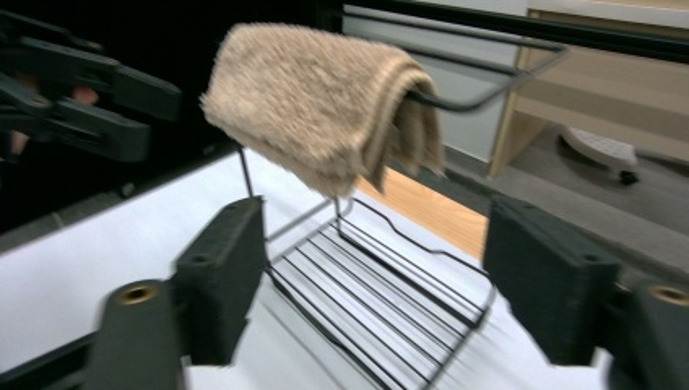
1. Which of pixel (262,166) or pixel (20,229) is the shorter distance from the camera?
Pixel (262,166).
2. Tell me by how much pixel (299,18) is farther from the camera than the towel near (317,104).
Something like 1.37 m.
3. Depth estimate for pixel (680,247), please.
Approximately 1.21 m.
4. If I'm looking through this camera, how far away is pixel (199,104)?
The depth is 1.53 m.
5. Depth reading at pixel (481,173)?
Estimated at 1.56 m.
